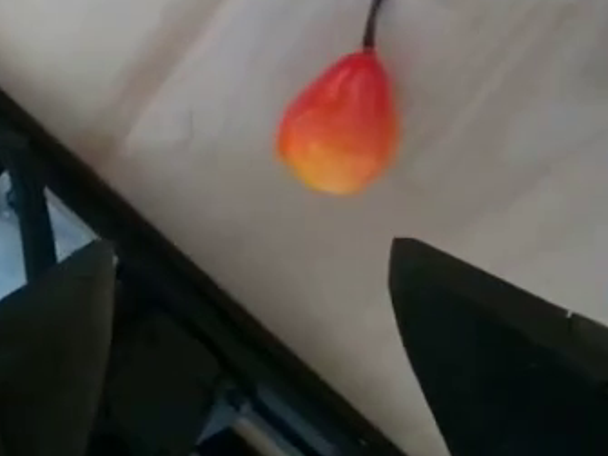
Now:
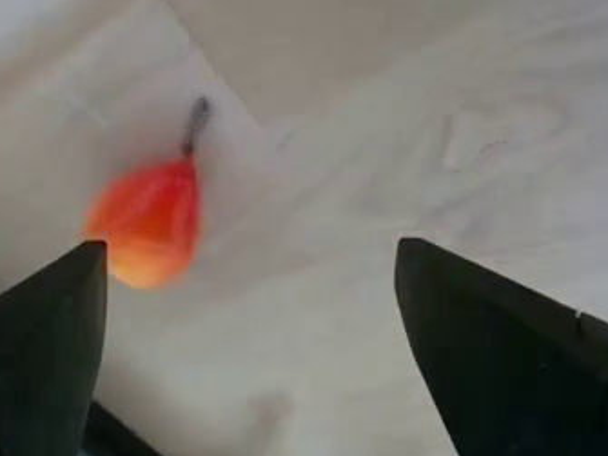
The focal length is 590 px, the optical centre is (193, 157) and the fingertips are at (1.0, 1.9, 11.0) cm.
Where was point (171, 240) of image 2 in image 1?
[363, 139]
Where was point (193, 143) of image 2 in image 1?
[373, 38]
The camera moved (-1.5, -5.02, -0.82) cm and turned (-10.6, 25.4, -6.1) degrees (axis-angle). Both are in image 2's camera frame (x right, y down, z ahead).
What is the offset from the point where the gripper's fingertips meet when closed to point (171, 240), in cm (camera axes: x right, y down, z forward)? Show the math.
Match in image 1: (363, 139)
Lens distortion: small
Corrected for the turn = (363, 139) rotated by (10.6, -25.4, 6.1) degrees = (103, 32)
Shift in y = 32 - 240 = -208 px
Pixels from centre = 32 - 157 = -125 px
Depth = (focal length * move down - pixels from centre * move ahead) / shift = (590 * (-5.02) - (-125) * (-0.82)) / (-208) = (-2961.8 - 102.5) / (-208) = -3064.3 / (-208) = 14.7 cm
Right of the camera = (x - centre x) * depth / focal length = (171 - 193) * 14.7 / 590 = -0.5 cm
Down from the camera = (y - centre y) * depth / focal length = (240 - 157) * 14.7 / 590 = 2.1 cm
Offset = (right, down, depth) - fingertips = (-0.5, 2.1, 14.7) - (1.0, 1.9, 11.0) = (-1.5, 0.2, 3.7) cm
Would the fingertips close on that exact spot? no
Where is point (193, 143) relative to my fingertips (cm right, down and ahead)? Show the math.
Match in image 1: (373, 38)
Lens distortion: small
Corrected for the turn = (373, 38) rotated by (10.6, -25.4, 6.1) degrees = (125, -69)
Shift in y = -69 - 143 = -212 px
Pixels from centre = -69 - 157 = -226 px
Depth = (focal length * move down - pixels from centre * move ahead) / shift = (590 * (-5.02) - (-226) * (-0.82)) / (-212) = (-2961.8 - 185.32) / (-212) = -3147.12 / (-212) = 14.8 cm
Right of the camera = (x - centre x) * depth / focal length = (193 - 193) * 14.8 / 590 = 0.0 cm
Down from the camera = (y - centre y) * depth / focal length = (143 - 157) * 14.8 / 590 = -0.4 cm
Offset = (right, down, depth) - fingertips = (0.0, -0.4, 14.8) - (1.0, 1.9, 11.0) = (-1.0, -2.3, 3.8) cm
Would the fingertips close on that exact spot? no
